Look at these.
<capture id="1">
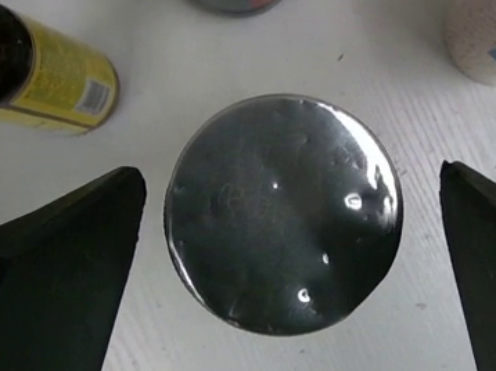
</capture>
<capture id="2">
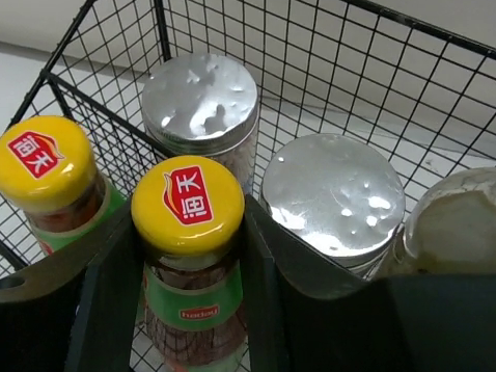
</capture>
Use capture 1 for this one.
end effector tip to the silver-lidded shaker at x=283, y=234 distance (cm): 2.6
